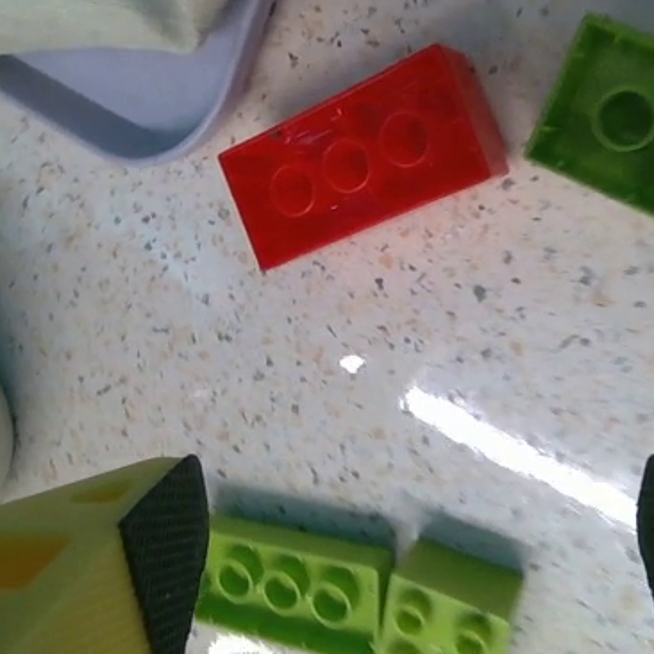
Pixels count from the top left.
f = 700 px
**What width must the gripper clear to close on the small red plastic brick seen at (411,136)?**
Somewhere near 3.0 cm.

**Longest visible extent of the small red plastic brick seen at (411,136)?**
It's about 6.6 cm long.

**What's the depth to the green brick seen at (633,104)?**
Maybe 14.0 cm.

